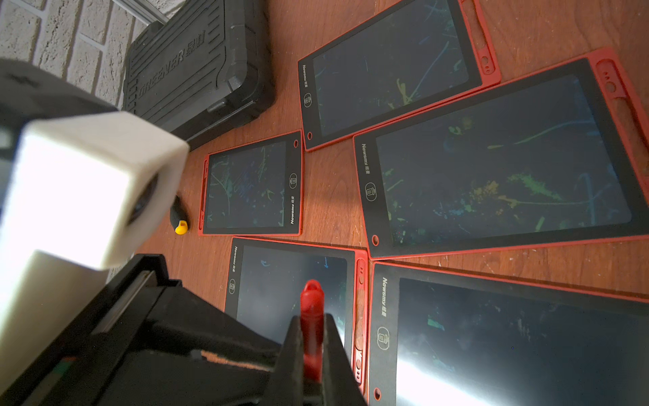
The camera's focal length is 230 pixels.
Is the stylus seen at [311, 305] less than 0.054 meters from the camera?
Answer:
No.
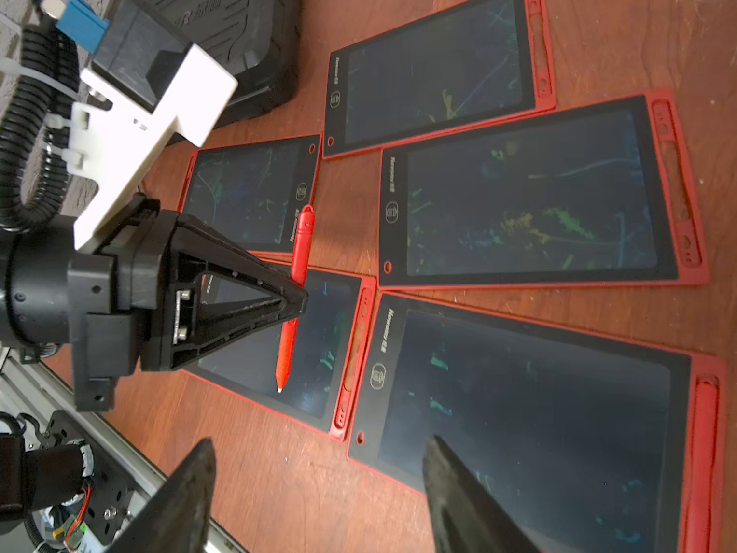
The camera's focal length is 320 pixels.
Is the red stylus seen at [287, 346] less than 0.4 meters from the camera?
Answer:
Yes.
